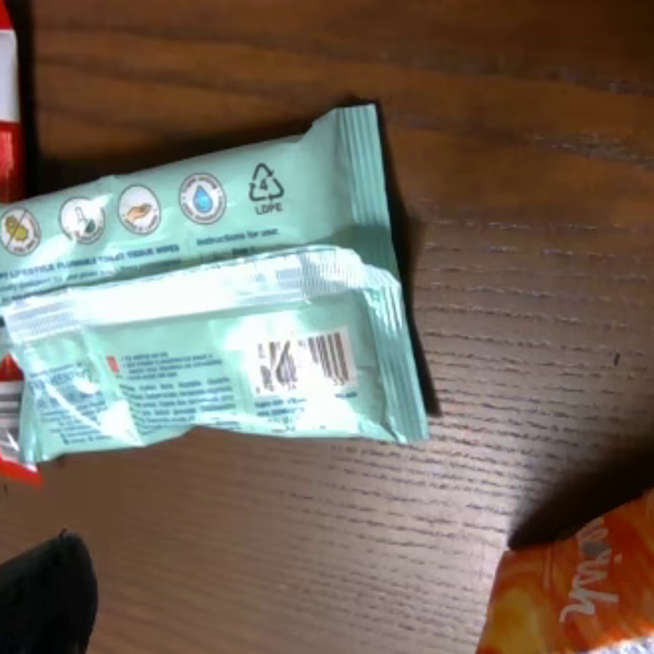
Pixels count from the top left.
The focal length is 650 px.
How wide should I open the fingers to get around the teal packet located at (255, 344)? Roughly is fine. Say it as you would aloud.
Four centimetres
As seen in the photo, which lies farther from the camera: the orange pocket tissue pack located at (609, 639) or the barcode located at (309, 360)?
The barcode
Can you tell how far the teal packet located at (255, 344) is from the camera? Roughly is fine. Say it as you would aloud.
Seventeen centimetres
